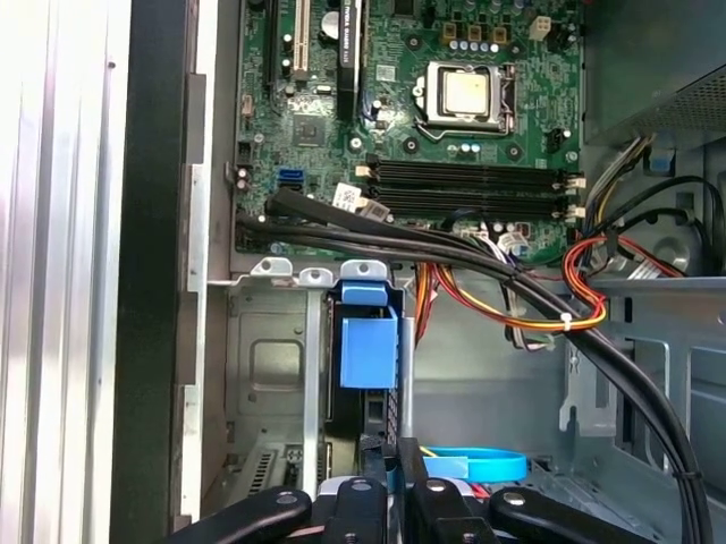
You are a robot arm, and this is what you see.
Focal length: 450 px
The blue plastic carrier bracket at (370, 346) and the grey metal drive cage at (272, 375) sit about 6.6 inches from each other.
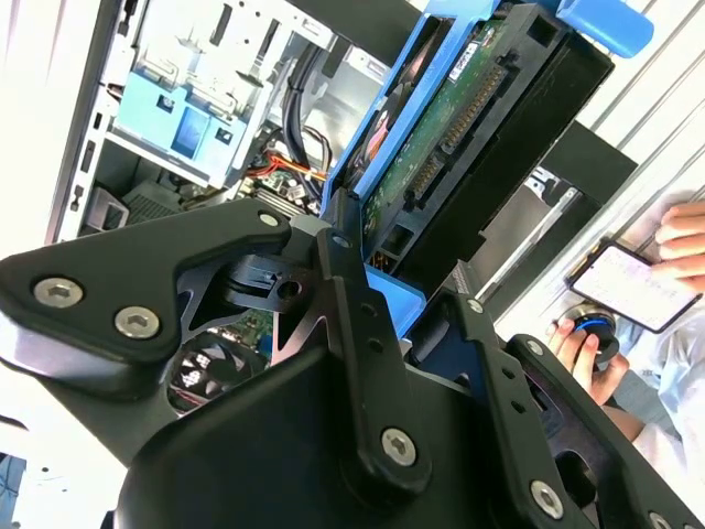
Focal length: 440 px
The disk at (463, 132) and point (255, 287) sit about 2.9 inches from each other.
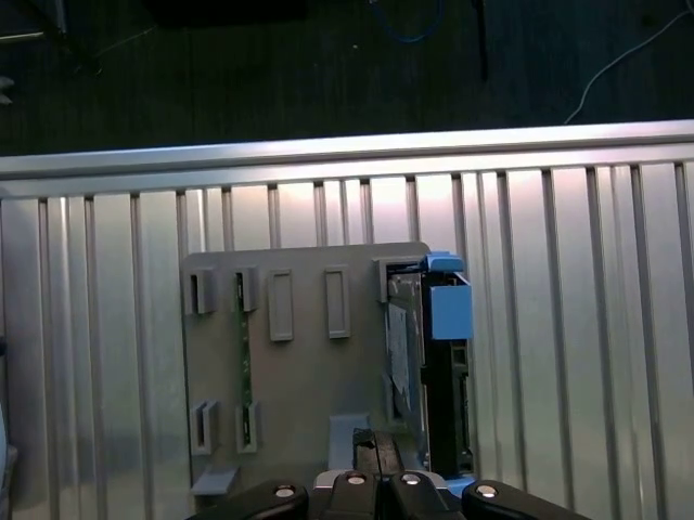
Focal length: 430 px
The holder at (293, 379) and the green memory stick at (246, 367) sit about 1.6 inches from each other.
